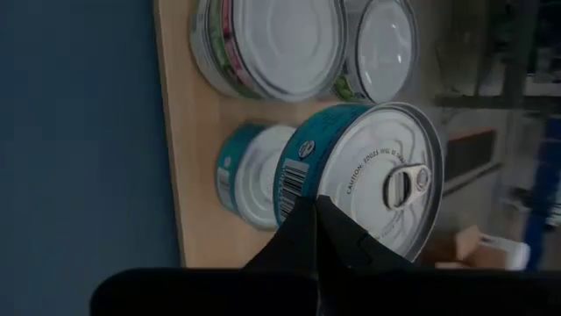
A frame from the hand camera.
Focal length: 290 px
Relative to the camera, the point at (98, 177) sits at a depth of 20.4 centimetres.
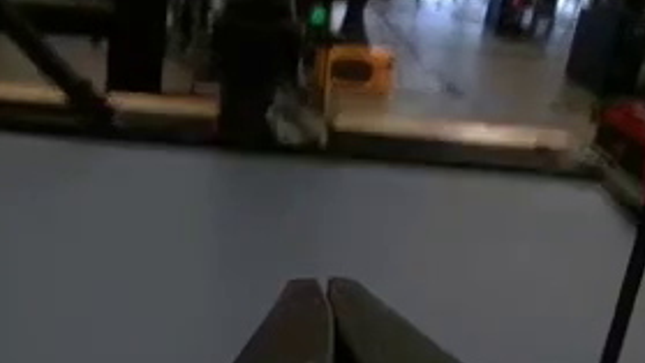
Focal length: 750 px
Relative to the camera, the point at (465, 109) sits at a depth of 369.6 centimetres.
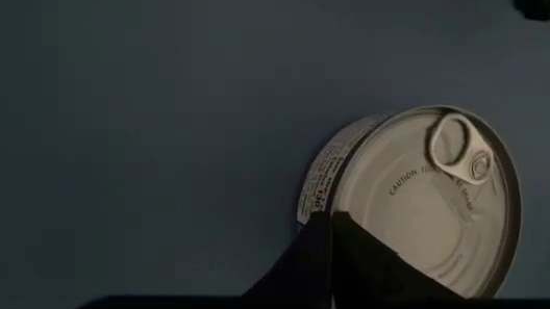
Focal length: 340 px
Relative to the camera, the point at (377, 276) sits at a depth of 6.2 centimetres.
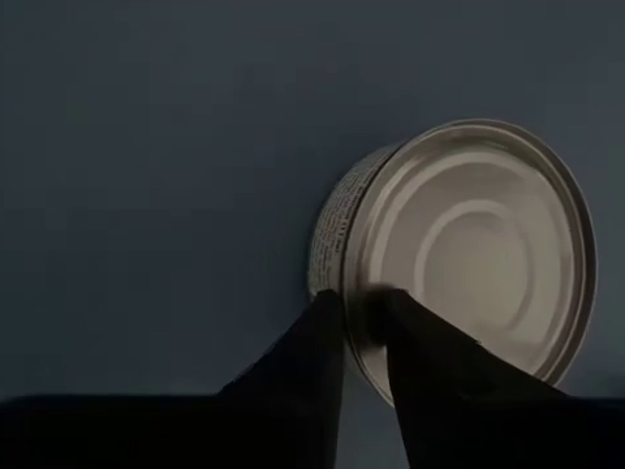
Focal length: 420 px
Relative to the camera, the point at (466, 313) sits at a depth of 11.9 centimetres.
